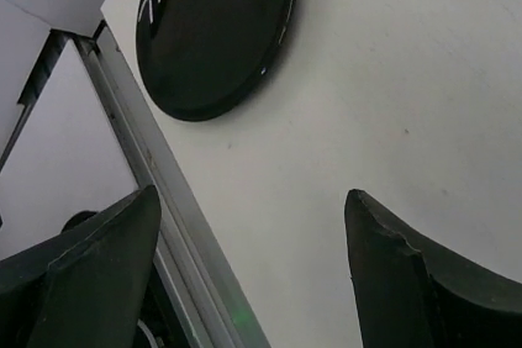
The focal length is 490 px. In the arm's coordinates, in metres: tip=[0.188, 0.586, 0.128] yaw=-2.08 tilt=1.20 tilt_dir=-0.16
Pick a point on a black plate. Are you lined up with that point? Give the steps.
Black plate: at (219, 8)
Spot straight below the gripper: (409, 215)
Error right in the image ≈ -0.120 m
Error up in the image ≈ 0.138 m
Image right, in the arm's axes = (cos(yaw), sin(yaw)) = (cos(-2.08), sin(-2.08)) = (-0.487, -0.873)
Image up, in the arm's axes = (-sin(yaw), cos(yaw)) = (0.873, -0.487)
Move = error right * image right + error up * image up = -0.120 * (-0.487, -0.873) + 0.138 * (0.873, -0.487) = (0.179, 0.038) m
New position = tip + move = (0.188, 0.586) + (0.179, 0.038) = (0.367, 0.624) m
Length of the move = sqrt(0.179^2 + 0.038^2) = 0.183 m
Lined up (within 0.02 m)? 0.183 >= 0.02, so no
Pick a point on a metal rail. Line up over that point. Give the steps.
Metal rail: at (185, 252)
Spot straight below the gripper: (409, 215)
Error right in the image ≈ -0.172 m
Error up in the image ≈ -0.022 m
Image right, in the arm's axes = (cos(yaw), sin(yaw)) = (cos(-2.08), sin(-2.08)) = (-0.487, -0.873)
Image up, in the arm's axes = (-sin(yaw), cos(yaw)) = (0.873, -0.487)
Move = error right * image right + error up * image up = -0.172 * (-0.487, -0.873) + (-0.022) * (0.873, -0.487) = (0.065, 0.161) m
New position = tip + move = (0.188, 0.586) + (0.065, 0.161) = (0.253, 0.747) m
Length of the move = sqrt(0.065^2 + 0.161^2) = 0.174 m
Already lined up (within 0.02 m)? 0.174 >= 0.02, so no
